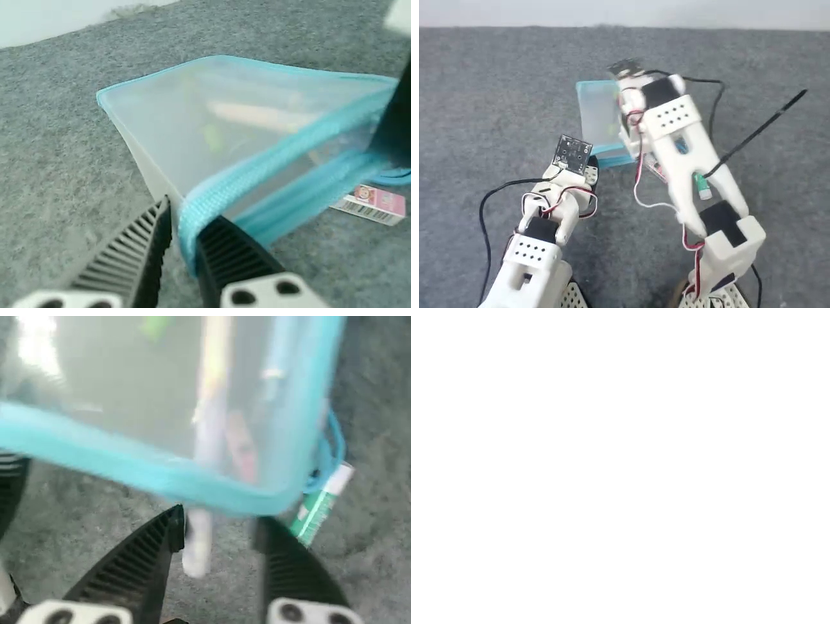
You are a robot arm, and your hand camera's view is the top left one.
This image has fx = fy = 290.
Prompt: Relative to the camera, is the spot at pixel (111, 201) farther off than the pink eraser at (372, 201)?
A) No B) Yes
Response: B

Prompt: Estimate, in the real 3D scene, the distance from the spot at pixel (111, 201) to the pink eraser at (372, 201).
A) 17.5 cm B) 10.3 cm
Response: A

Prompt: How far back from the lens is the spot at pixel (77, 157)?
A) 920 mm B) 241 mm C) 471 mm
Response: B

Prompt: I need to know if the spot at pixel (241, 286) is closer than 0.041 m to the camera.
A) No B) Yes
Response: A

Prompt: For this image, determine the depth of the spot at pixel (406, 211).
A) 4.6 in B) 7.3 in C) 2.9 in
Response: B

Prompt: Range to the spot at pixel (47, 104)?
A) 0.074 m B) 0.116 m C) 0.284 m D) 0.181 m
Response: C

